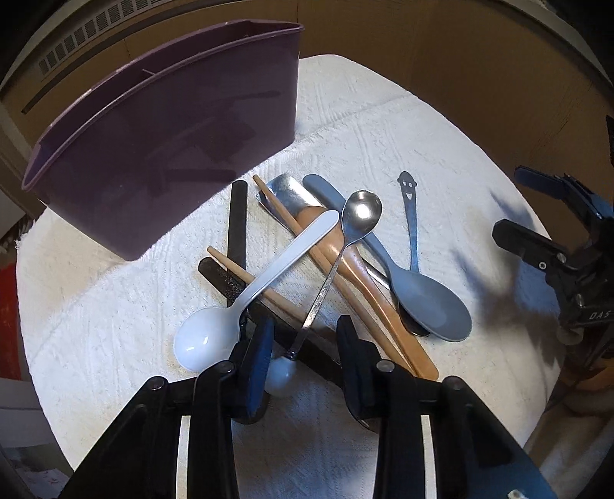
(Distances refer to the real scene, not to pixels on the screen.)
**Distance of the spot at <370, 459> relative to the spot at <406, 331>? Reply in plain English.**
The spot at <406, 331> and the spot at <370, 459> are 8.9 cm apart.

**Tell me how far into the scene the spot at <415, 135> sits, measured from the camera. Reply in plain English.**
The spot at <415, 135> sits 20.9 cm from the camera.

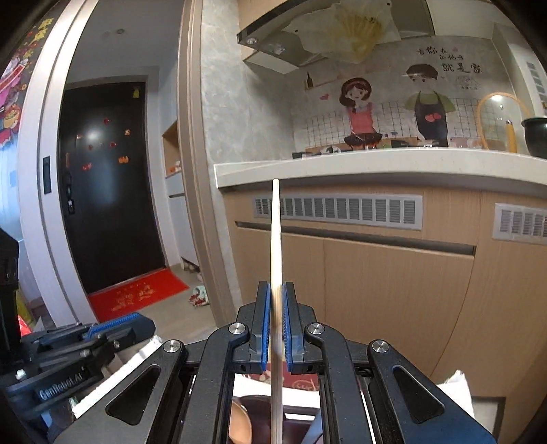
**Distance of the spot at <103, 252> relative to the spot at <112, 181>? Reply in plain English.**
The spot at <112, 181> and the spot at <103, 252> are 73.8 cm apart.

**Tell me how far into the scene the spot at <342, 294> sits, measured from the camera. Reply in plain English.**
The spot at <342, 294> sits 62.3 cm from the camera.

